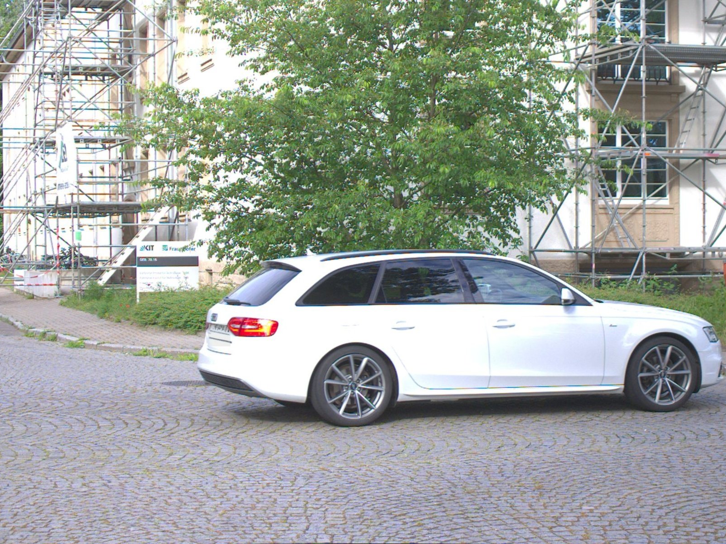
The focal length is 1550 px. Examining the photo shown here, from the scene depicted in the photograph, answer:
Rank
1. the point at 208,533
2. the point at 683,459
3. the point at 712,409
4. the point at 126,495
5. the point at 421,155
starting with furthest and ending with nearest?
the point at 421,155, the point at 712,409, the point at 683,459, the point at 126,495, the point at 208,533

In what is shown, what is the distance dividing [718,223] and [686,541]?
1073 inches

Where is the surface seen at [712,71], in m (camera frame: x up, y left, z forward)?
(4.40, -7.70, 34.31)

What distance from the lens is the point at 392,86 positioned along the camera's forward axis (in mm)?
27840

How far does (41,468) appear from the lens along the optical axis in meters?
10.3

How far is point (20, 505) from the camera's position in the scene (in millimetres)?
8793

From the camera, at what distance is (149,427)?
1242cm

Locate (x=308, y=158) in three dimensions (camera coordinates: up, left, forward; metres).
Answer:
(1.88, 0.91, 25.83)

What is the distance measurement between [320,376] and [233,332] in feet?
2.67

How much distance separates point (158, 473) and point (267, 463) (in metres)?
0.92

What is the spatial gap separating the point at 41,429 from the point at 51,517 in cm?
400

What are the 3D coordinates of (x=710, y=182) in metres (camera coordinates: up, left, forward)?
(1.97, -7.68, 34.36)

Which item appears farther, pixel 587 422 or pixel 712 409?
pixel 712 409

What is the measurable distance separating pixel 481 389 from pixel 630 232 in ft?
70.9

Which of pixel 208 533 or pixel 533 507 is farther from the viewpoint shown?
pixel 533 507

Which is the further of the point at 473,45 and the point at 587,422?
the point at 473,45

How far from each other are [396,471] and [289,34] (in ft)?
57.7

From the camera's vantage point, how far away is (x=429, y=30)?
27045 mm

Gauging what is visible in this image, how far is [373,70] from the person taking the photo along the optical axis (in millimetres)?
26905

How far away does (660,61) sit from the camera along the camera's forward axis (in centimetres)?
3358

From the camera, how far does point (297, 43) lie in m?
26.2

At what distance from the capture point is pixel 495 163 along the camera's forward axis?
82.6 feet

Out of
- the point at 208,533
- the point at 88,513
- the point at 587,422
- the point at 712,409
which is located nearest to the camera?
the point at 208,533
